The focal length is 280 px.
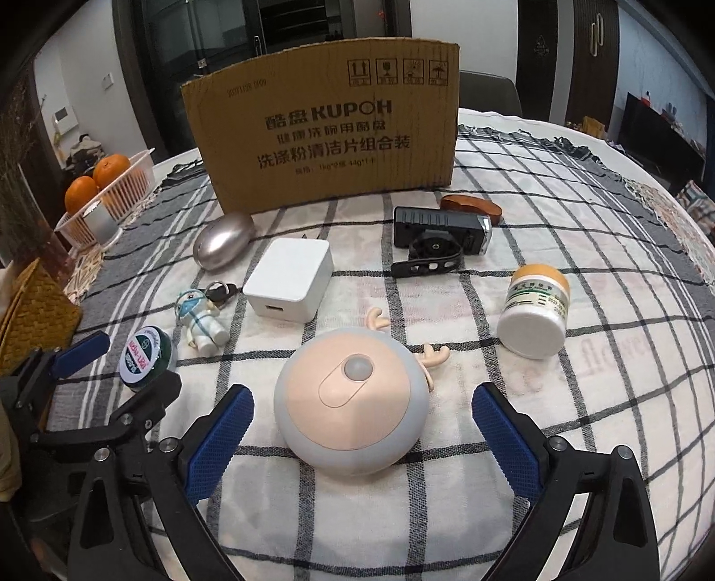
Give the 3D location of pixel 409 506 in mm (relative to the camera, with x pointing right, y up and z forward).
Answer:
(21, -90, 100)

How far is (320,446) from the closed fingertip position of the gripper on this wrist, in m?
0.04

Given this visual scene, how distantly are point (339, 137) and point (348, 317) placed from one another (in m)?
0.15

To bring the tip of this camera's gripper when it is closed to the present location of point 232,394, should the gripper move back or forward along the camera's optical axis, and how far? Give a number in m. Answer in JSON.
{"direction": "back", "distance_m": 0.033}

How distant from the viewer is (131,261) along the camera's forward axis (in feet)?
0.78

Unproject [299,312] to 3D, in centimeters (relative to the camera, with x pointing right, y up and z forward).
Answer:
(-3.6, -0.2, 15.8)

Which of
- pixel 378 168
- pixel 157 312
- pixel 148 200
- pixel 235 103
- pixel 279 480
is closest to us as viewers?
pixel 279 480

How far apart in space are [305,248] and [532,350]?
15.1 centimetres

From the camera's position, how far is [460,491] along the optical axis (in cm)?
10.1

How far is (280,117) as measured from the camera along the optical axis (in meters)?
0.17

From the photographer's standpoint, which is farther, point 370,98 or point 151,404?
point 370,98

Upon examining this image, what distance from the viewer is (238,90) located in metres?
0.15

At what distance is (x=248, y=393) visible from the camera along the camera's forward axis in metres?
0.10

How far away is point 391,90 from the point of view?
165mm

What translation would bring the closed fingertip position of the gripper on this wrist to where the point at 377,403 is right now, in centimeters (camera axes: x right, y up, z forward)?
(0.5, 0.0, -2.7)

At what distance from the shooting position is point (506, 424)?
78 millimetres

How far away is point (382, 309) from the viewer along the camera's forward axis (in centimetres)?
16.8

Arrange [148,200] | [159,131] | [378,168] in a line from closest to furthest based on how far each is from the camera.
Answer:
[378,168] < [148,200] < [159,131]

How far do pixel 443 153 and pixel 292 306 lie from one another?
192mm

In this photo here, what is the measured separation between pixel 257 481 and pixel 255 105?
250 millimetres

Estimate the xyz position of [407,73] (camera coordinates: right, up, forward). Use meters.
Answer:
(0.035, 0.180, 0.153)

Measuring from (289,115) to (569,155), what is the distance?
50.0cm

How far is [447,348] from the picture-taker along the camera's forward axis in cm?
13.3

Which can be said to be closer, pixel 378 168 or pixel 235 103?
pixel 235 103

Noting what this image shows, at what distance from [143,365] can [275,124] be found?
0.20 metres

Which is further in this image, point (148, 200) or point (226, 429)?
point (148, 200)

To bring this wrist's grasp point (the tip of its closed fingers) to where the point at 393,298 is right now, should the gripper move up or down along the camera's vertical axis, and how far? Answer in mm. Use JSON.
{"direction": "up", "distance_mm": 43}
